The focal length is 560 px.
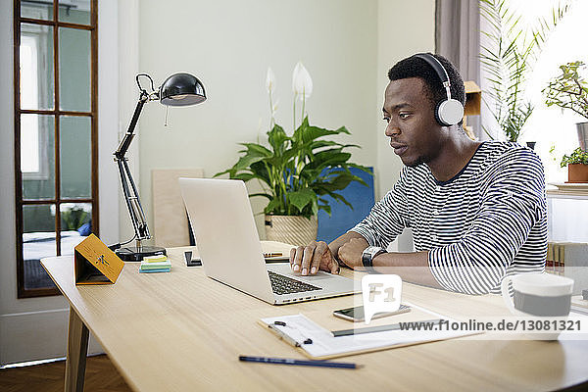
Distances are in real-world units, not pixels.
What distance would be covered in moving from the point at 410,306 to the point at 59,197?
2237mm

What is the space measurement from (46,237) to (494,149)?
2222 mm

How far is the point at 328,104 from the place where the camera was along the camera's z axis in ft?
11.8

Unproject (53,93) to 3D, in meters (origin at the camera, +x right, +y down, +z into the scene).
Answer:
(-1.19, -0.51, 2.77)

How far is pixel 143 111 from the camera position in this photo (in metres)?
3.01

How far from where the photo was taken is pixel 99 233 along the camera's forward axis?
290 cm

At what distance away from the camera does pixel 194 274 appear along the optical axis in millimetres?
1460

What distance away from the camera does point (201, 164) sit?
317 centimetres

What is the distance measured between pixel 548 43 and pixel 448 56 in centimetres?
55

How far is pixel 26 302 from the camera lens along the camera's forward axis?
2.74m

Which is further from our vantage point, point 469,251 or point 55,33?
point 55,33

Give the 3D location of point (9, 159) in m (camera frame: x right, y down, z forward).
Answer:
(-1.36, -0.18, 2.67)

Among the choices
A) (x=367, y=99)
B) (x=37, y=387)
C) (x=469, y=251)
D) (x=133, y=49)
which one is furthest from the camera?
(x=367, y=99)

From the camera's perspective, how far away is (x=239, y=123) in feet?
10.7

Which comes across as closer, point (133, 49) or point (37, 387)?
point (37, 387)

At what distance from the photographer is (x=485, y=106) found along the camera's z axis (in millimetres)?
3006

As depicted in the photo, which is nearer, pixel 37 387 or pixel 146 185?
pixel 37 387

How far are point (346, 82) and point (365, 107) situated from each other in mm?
209

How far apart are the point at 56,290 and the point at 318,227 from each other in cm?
151

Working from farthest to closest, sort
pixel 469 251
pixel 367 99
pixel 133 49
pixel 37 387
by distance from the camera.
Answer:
pixel 367 99 > pixel 133 49 > pixel 37 387 > pixel 469 251

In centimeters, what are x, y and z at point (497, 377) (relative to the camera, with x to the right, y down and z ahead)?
(26, 23, 72)

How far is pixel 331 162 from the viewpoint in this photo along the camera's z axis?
9.83 feet

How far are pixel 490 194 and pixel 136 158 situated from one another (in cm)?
208
